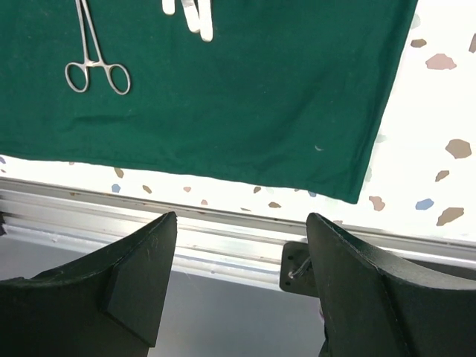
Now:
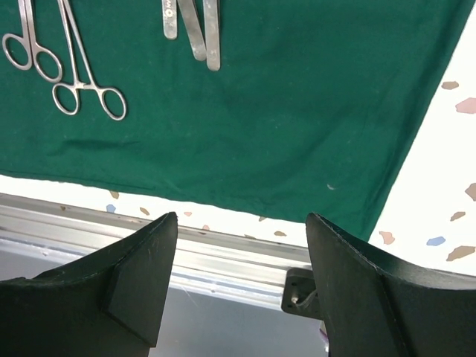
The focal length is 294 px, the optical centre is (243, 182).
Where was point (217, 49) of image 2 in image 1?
[209, 20]
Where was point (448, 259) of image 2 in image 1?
[438, 223]
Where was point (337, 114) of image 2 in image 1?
[319, 75]
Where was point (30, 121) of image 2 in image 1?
[44, 101]
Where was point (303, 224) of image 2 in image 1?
[294, 191]
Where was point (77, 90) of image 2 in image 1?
[87, 68]
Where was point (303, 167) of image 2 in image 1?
[292, 130]
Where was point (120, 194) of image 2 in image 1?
[124, 172]
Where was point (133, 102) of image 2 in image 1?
[136, 76]
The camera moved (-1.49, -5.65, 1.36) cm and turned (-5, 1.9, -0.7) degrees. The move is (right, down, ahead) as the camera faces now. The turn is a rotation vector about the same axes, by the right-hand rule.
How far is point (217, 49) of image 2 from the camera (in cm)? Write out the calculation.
Same point in image 1: (209, 20)
Lens distortion: small
Without the rotation = (209, 20) rotated by (5, -1.9, 0.7) degrees = (199, -17)
Shift in y = -17 - 49 = -66 px
Pixels from centre = -17 - 182 = -199 px
Depth = (focal length · move down - pixels from centre · move ahead) / shift = (294 · (-5.65) - (-199) · 1.36) / (-66) = (-1661.1 - (-270.64)) / (-66) = -1390.46 / (-66) = 21.1 cm
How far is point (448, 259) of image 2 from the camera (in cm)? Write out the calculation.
Same point in image 1: (438, 223)
Lens distortion: small
Without the rotation = (438, 223) rotated by (5, -1.9, 0.7) degrees = (422, 199)
Shift in y = 199 - 259 = -60 px
Pixels from centre = 199 - 182 = 17 px
Depth = (focal length · move down - pixels from centre · move ahead) / shift = (294 · (-5.65) - 17 · 1.36) / (-60) = (-1661.1 - 23.12) / (-60) = -1684.22 / (-60) = 28.1 cm
